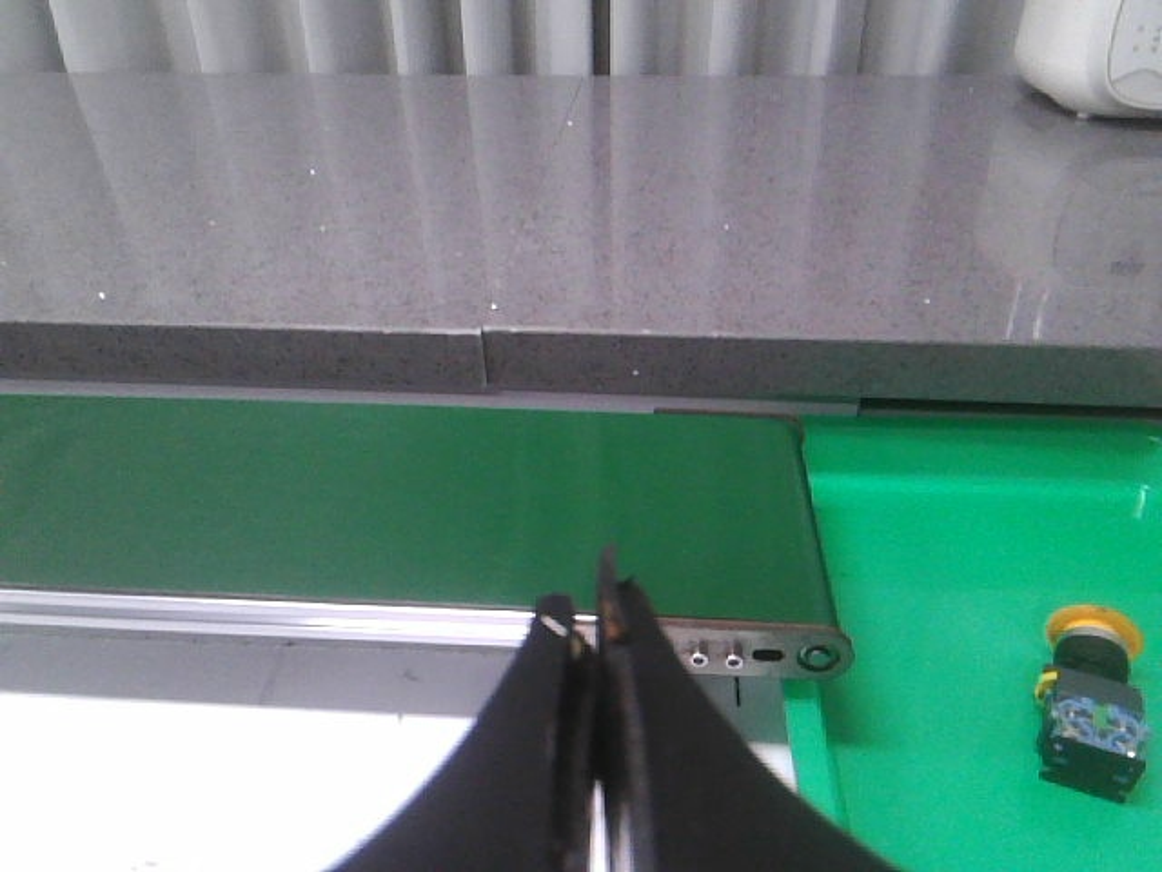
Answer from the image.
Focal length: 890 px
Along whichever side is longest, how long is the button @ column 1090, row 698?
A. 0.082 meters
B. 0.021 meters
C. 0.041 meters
A. 0.082 meters
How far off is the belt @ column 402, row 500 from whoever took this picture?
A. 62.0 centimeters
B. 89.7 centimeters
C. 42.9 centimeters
C. 42.9 centimeters
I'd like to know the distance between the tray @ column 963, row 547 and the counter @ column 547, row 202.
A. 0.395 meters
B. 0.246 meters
A. 0.395 meters
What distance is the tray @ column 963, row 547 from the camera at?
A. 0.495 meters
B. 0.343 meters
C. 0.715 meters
A. 0.495 meters
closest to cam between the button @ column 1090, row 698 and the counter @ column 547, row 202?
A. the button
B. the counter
A. the button
